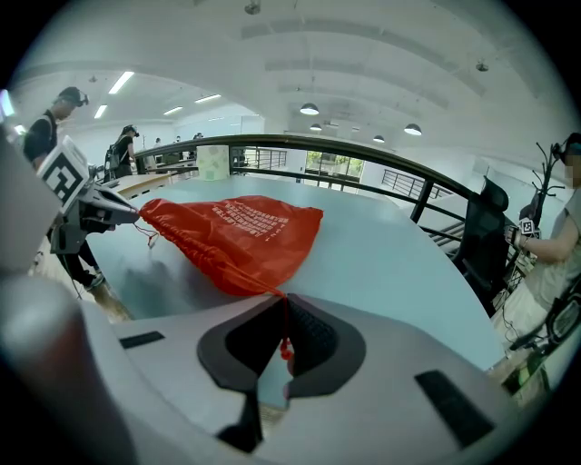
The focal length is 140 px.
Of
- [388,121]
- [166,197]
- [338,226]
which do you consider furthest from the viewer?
[388,121]

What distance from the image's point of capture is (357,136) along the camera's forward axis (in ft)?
16.16

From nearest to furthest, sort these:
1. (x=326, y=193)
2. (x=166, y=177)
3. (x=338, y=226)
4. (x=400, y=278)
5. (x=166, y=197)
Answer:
(x=400, y=278) < (x=338, y=226) < (x=166, y=197) < (x=326, y=193) < (x=166, y=177)

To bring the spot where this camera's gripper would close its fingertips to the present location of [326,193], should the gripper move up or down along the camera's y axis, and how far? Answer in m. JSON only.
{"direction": "up", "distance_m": 0.211}

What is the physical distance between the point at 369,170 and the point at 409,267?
6606 millimetres

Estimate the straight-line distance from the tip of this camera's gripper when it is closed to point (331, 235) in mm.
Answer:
219

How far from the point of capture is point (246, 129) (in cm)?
448.6

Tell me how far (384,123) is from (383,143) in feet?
3.16

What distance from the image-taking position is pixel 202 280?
0.16m

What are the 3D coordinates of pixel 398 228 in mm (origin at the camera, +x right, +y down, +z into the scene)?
(358, 0, 375)

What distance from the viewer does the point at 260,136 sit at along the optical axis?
740 mm

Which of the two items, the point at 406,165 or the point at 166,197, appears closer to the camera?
the point at 166,197

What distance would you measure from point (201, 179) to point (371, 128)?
6604 mm

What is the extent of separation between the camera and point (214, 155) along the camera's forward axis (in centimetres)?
59.6

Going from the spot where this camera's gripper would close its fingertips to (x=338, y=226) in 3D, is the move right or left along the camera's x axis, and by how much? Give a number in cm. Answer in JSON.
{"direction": "right", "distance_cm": 13.4}

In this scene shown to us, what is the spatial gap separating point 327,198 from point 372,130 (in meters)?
6.45

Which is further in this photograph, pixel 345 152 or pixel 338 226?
pixel 345 152

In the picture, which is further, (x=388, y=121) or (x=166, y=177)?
(x=388, y=121)

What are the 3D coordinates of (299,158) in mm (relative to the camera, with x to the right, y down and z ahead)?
(513, -3346, 6089)

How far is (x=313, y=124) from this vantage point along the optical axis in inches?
195.62

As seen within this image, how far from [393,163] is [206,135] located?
21.086 ft

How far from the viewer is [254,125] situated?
14.479 ft

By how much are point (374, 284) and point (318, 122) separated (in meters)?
6.73

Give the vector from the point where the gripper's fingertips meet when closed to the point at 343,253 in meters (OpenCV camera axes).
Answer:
(0.111, -0.005, 0.138)

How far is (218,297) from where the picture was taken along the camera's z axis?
0.475ft

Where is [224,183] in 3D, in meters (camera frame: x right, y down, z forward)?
(-0.304, -0.213, 0.601)

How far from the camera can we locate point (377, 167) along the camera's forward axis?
16.821 feet
